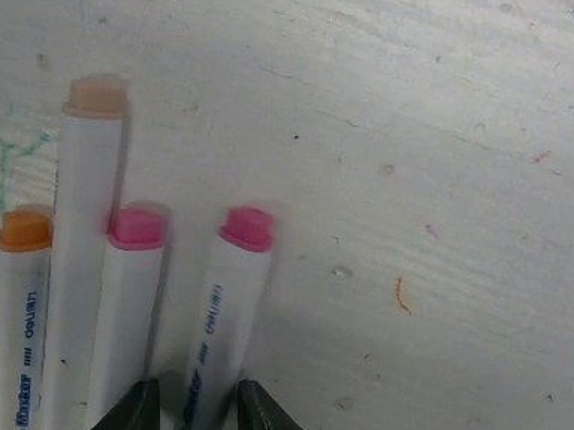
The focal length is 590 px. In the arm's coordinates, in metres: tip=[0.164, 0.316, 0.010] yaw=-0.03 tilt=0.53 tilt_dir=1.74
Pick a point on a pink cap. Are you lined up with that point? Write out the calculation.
Pink cap: at (248, 226)
Spot straight below the gripper: (197, 374)
Offset right in the image ≈ 0.012 m
Offset up in the image ≈ 0.038 m
Image right, in the arm's axes = (cos(yaw), sin(yaw)) = (cos(-0.03), sin(-0.03)) = (1.000, -0.030)
Image up, in the arm's axes = (-sin(yaw), cos(yaw)) = (0.030, 1.000)
Move = offset right · image right + offset up · image up = 0.012 · (1.000, -0.030) + 0.038 · (0.030, 1.000) = (0.013, 0.038) m
Target = tip + move = (0.164, 0.316) + (0.013, 0.038) = (0.177, 0.354) m
Distance to move = √(0.013² + 0.038²) = 0.040 m
Lined up (within 0.02 m)? 0.040 ≥ 0.02, so no
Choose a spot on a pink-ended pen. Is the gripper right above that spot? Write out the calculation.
Pink-ended pen: at (239, 268)
Spot straight below the gripper: (197, 374)
Offset right in the image ≈ 0.010 m
Offset up in the image ≈ 0.029 m
Image right, in the arm's axes = (cos(yaw), sin(yaw)) = (cos(-0.03), sin(-0.03)) = (1.000, -0.030)
Image up, in the arm's axes = (-sin(yaw), cos(yaw)) = (0.030, 1.000)
Move = offset right · image right + offset up · image up = 0.010 · (1.000, -0.030) + 0.029 · (0.030, 1.000) = (0.011, 0.029) m
Target = tip + move = (0.164, 0.316) + (0.011, 0.029) = (0.175, 0.345) m
Distance to move = √(0.011² + 0.029²) = 0.031 m
Lined up (within 0.02 m)? 0.031 ≥ 0.02, so no
